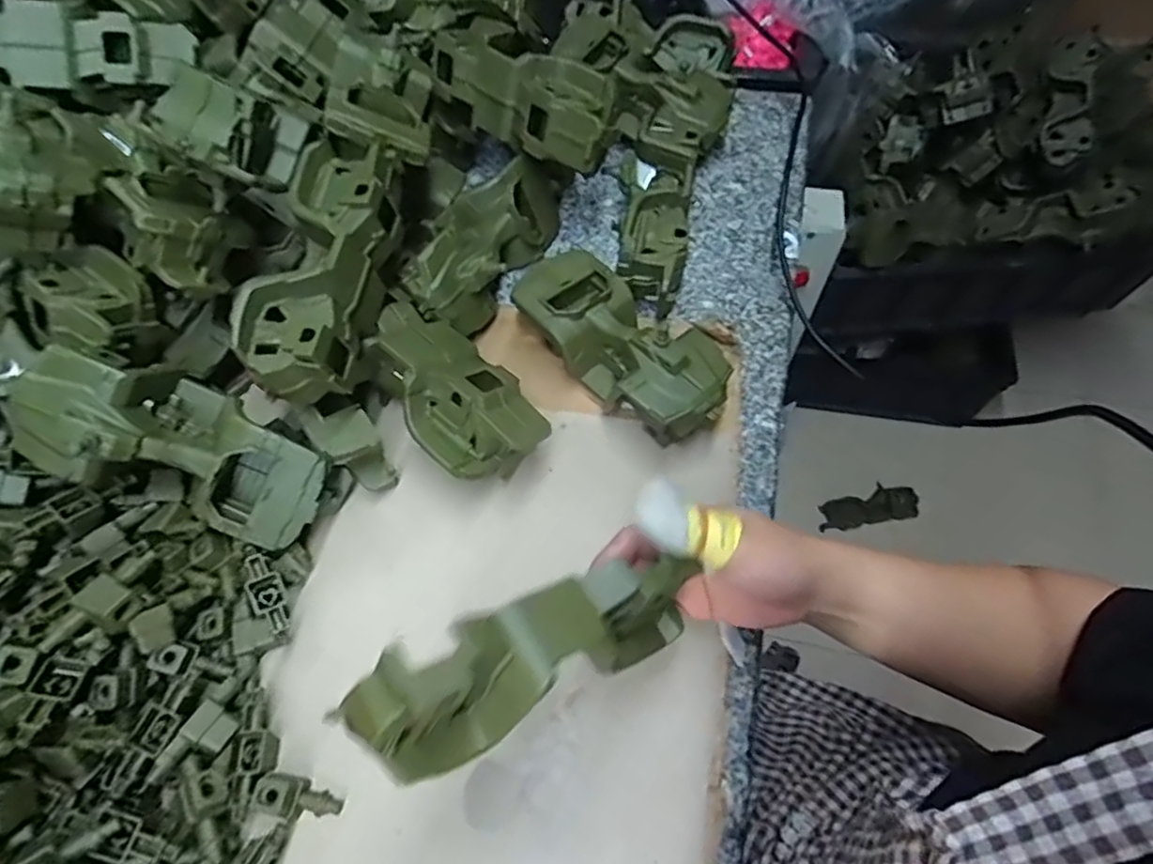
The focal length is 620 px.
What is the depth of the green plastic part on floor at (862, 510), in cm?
117.0
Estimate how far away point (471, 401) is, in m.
0.410
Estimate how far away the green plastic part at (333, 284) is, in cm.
42.0
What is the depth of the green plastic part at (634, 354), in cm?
46.5
